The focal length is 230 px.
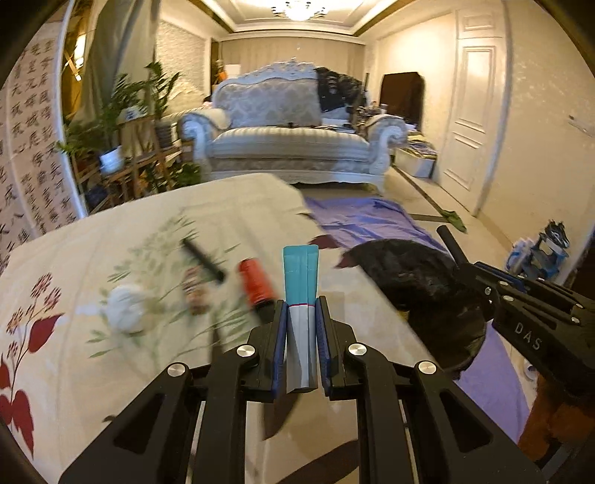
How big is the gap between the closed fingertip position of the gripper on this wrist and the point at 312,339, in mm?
28

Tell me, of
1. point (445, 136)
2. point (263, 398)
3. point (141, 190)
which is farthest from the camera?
point (445, 136)

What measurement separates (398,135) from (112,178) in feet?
6.751

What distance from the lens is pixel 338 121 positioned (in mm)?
1959

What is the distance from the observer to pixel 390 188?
2052mm

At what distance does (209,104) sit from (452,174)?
149.57 inches

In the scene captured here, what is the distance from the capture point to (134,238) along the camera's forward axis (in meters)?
0.266

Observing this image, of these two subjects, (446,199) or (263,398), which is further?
(446,199)

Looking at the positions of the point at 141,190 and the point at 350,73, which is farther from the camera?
the point at 350,73

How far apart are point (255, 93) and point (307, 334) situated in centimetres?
240.6

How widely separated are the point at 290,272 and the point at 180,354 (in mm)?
116

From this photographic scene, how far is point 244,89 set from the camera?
1835 mm

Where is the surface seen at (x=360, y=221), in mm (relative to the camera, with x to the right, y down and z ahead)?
(398, -192, 1481)

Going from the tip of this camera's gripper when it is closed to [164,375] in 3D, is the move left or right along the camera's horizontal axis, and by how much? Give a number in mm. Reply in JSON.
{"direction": "left", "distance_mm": 46}

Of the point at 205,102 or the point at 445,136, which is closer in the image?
the point at 445,136

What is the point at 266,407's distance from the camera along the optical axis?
5.05 inches

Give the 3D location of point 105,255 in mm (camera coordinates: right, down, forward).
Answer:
(-272, 7, 232)

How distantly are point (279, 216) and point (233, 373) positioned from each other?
0.261 meters

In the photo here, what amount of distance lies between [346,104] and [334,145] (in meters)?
0.732

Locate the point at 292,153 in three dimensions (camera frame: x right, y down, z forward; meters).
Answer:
(-0.061, -0.735, 1.631)

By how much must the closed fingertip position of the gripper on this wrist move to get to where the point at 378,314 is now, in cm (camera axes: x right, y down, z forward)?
(7.0, 2.3, 6.3)

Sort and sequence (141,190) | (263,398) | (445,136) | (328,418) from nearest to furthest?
(263,398) < (328,418) < (141,190) < (445,136)

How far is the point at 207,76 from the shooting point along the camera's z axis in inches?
136.94

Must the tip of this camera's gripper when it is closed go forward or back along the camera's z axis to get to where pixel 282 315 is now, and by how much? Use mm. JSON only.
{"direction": "back", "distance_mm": 24}

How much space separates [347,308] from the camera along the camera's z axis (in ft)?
0.650

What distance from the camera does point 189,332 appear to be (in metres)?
0.169

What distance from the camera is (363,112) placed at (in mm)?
1716
